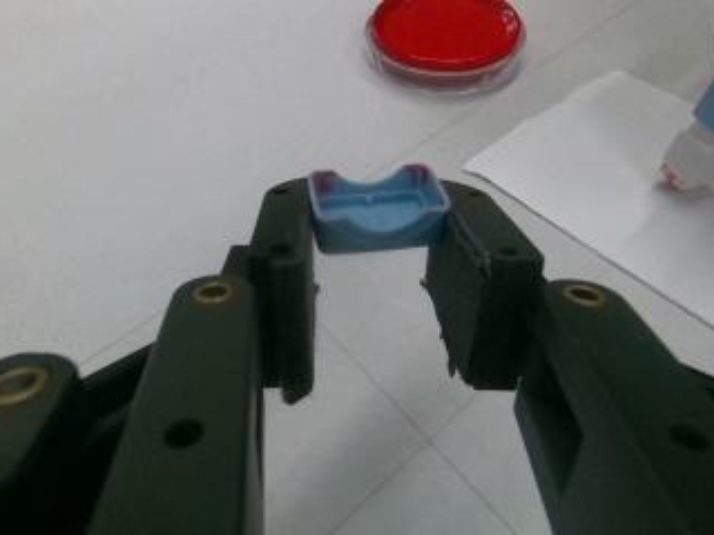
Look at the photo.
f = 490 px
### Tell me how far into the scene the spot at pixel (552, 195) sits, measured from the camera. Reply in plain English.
The spot at pixel (552, 195) has a depth from the camera of 19.9 cm.

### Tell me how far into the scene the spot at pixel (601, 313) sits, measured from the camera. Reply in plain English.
The spot at pixel (601, 313) has a depth from the camera of 7.5 cm.

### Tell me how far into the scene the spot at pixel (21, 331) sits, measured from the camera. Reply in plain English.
The spot at pixel (21, 331) has a depth from the camera of 16.6 cm.

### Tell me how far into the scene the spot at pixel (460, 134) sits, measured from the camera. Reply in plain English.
The spot at pixel (460, 134) has a depth from the camera of 22.1 cm.

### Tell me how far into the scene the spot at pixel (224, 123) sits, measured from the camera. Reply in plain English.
The spot at pixel (224, 123) has a depth from the camera of 22.8 cm.

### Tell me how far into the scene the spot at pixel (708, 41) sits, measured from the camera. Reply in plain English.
The spot at pixel (708, 41) has a depth from the camera of 25.8 cm.

